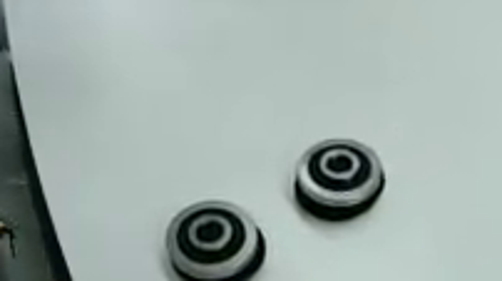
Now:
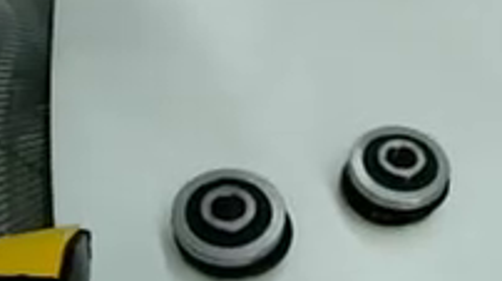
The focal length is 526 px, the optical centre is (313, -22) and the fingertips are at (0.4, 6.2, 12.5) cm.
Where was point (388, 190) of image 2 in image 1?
[334, 192]
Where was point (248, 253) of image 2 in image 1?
[232, 266]
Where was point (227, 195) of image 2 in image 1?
[207, 222]
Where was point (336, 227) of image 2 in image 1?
[298, 230]
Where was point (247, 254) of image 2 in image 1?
[231, 267]
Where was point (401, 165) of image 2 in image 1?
[340, 170]
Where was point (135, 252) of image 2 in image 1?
[140, 278]
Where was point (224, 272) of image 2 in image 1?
out of view
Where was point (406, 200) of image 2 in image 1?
[349, 197]
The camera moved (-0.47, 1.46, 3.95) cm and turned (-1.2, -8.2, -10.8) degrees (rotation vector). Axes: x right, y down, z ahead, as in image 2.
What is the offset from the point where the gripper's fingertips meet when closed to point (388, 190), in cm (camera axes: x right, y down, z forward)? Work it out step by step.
Same point in image 1: (334, 192)
Lens distortion: too large to triangulate
Depth ≈ 19.0 cm
Right of the camera ≈ 2.9 cm
Down from the camera ≈ 8.1 cm
From the fingertips = (right, down, depth) − fingertips = (2.9, 8.1, 19.0) − (0.4, 6.2, 12.5) = (2.5, 1.9, 6.5) cm
Would the fingertips close on that exact spot? no
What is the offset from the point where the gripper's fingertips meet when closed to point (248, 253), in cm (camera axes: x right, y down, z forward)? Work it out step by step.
Same point in image 1: (232, 266)
Lens distortion: too large to triangulate
Depth ≈ 16.2 cm
Right of the camera ≈ -2.3 cm
Down from the camera ≈ 9.4 cm
From the fingertips = (right, down, depth) − fingertips = (-2.3, 9.4, 16.2) − (0.4, 6.2, 12.5) = (-2.7, 3.2, 3.7) cm
Would the fingertips close on that exact spot? no
